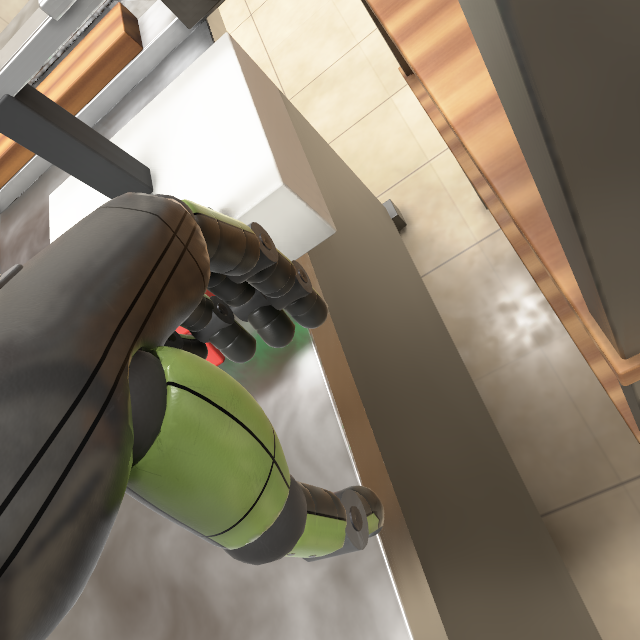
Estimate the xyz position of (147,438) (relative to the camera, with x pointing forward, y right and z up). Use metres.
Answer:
(0.094, -0.030, -0.021)

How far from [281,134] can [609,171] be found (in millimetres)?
257

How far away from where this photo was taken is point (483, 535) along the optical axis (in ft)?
2.076

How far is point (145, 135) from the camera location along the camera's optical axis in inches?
15.26

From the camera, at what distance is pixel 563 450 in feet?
3.396

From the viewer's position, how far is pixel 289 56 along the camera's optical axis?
193.8 centimetres

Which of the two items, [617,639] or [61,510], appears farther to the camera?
[617,639]

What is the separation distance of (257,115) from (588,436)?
952 millimetres

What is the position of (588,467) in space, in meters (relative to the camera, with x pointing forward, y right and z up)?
(1.003, 0.503, -0.276)

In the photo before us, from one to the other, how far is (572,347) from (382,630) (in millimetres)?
978

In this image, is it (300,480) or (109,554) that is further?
(109,554)

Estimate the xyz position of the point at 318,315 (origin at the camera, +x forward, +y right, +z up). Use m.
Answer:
(0.208, -0.001, 0.002)

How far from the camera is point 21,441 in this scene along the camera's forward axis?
7.1cm

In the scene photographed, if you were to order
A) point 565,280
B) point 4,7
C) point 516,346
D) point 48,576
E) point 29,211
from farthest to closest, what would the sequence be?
1. point 4,7
2. point 516,346
3. point 29,211
4. point 565,280
5. point 48,576

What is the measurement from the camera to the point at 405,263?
3.902ft

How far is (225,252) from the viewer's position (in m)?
0.157

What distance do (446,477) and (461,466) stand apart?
87 millimetres

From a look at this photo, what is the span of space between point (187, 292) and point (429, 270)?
125.1 centimetres

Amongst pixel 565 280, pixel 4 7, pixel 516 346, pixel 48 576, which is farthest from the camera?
pixel 4 7

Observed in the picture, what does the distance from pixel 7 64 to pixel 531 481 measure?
1063 millimetres

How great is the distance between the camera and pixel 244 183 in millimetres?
308

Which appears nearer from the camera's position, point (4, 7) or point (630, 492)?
point (630, 492)

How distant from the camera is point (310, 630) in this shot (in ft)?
0.859
